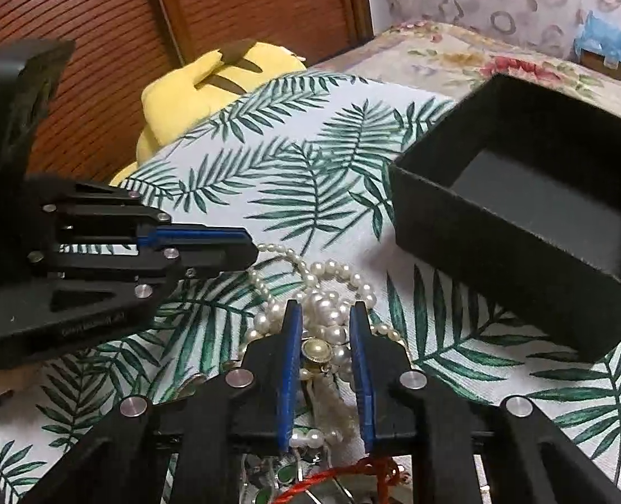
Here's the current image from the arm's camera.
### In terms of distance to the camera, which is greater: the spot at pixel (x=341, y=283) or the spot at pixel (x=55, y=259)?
the spot at pixel (x=341, y=283)

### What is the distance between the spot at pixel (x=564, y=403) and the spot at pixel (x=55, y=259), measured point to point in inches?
around 8.7 inches

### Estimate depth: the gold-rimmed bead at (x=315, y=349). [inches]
around 5.0 inches

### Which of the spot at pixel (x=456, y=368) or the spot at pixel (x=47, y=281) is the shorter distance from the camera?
the spot at pixel (x=47, y=281)

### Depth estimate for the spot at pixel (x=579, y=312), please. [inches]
around 4.2 inches

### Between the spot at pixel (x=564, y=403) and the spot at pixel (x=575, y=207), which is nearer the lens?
the spot at pixel (x=564, y=403)

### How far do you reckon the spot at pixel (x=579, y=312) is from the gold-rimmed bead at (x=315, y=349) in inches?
around 4.3 inches

